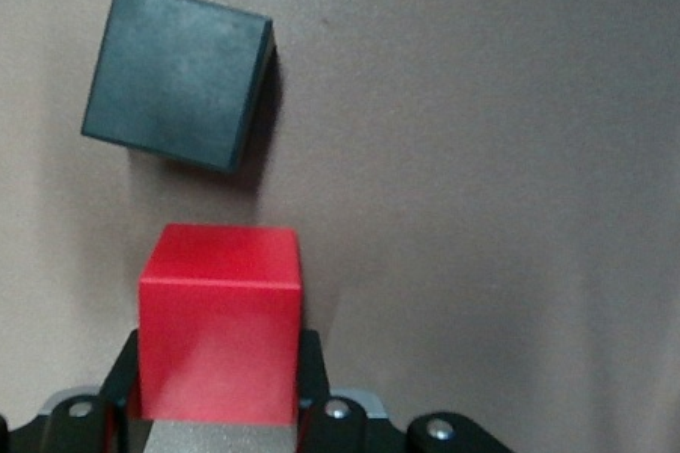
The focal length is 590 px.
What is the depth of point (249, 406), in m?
0.132
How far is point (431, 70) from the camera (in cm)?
16.5
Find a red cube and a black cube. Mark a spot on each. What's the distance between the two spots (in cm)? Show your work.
Red cube: pixel (222, 322), depth ≈ 12.8 cm
Black cube: pixel (180, 74), depth ≈ 13.1 cm
Offset across the image ≈ 5.5 cm
Depth offset = 13.1 − 12.8 = 0.3 cm
Straight-line distance = √(offset across the image² + depth offset²) = √(5.5² + 0.3²) = 5.5 cm
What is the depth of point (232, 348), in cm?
12.9
